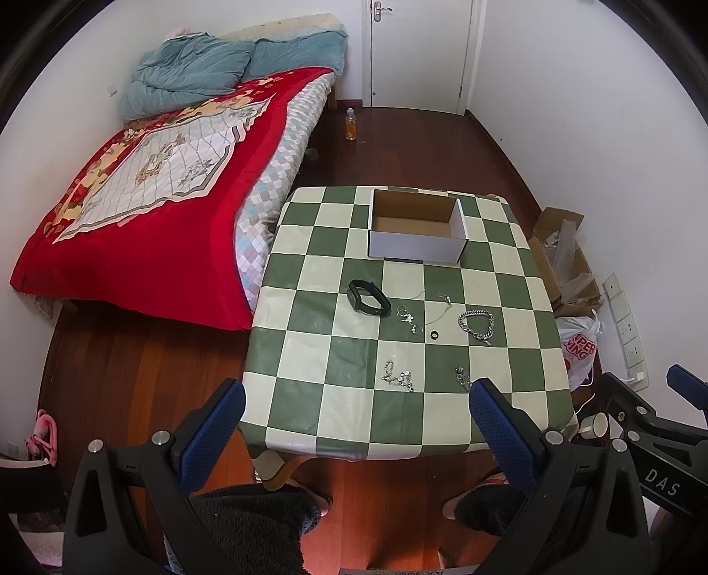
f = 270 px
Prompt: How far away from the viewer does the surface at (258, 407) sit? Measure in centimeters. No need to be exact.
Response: approximately 37 cm

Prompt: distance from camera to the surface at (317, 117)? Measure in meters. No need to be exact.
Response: approximately 1.02 m

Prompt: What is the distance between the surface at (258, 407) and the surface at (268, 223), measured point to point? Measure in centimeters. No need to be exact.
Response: approximately 41 cm

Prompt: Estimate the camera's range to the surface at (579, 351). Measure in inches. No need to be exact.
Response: approximately 25 in

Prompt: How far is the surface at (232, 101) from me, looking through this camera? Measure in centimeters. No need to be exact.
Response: approximately 107 cm

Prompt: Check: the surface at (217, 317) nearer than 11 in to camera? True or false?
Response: false

